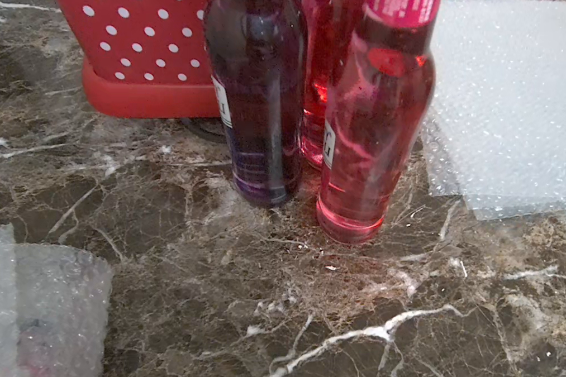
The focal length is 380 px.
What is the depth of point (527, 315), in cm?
27.9
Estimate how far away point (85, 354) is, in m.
0.200
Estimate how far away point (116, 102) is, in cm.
29.3
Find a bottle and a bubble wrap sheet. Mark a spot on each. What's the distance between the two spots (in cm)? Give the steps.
Bottle: at (255, 25), depth ≈ 17.6 cm
Bubble wrap sheet: at (2, 307), depth ≈ 18.8 cm
Offset in the image plane ≈ 18.0 cm
Depth offset = 18.8 - 17.6 = 1.2 cm
Straight-line distance = sqrt(offset in the image plane^2 + depth offset^2) = sqrt(18.0^2 + 1.2^2) = 18.0 cm
